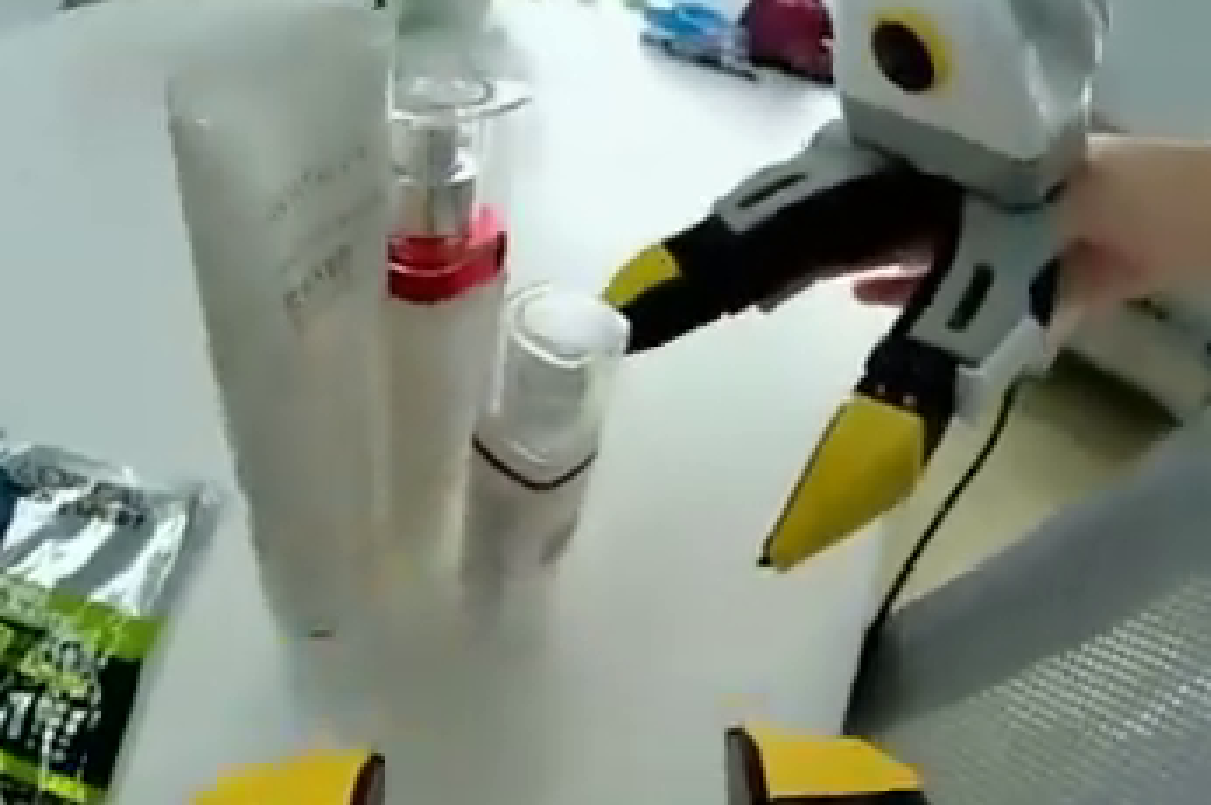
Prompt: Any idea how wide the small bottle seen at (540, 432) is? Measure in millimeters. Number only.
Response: 31

